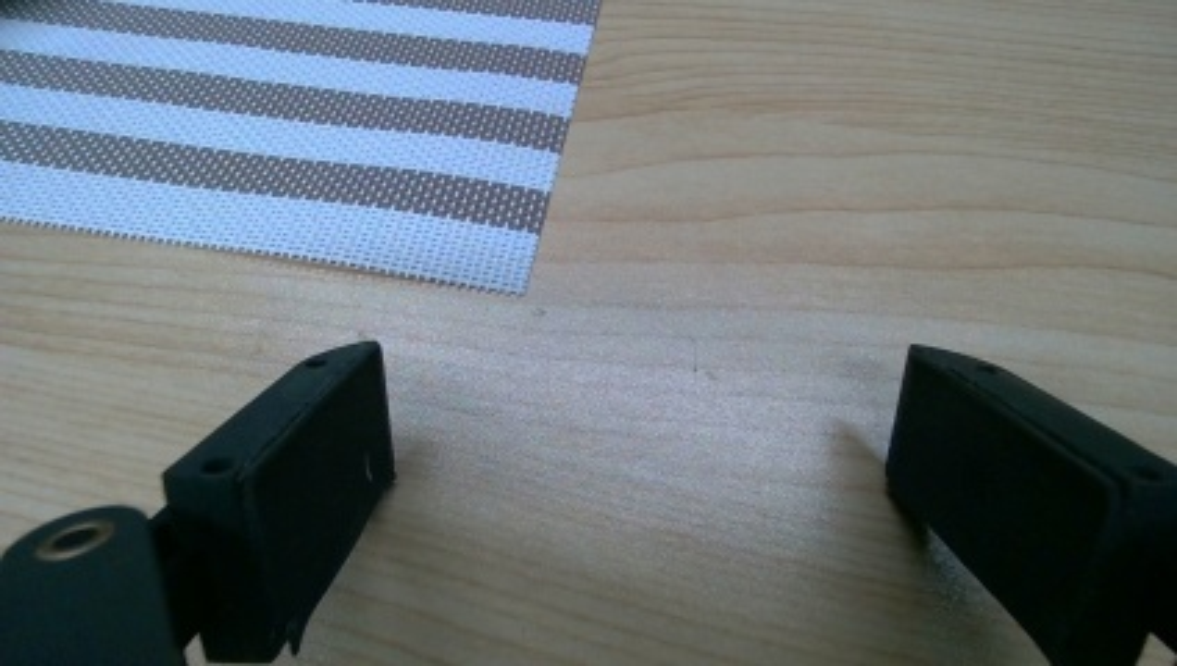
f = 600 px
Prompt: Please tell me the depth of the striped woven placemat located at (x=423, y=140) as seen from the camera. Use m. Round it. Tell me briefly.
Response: 0.14 metres from the camera.

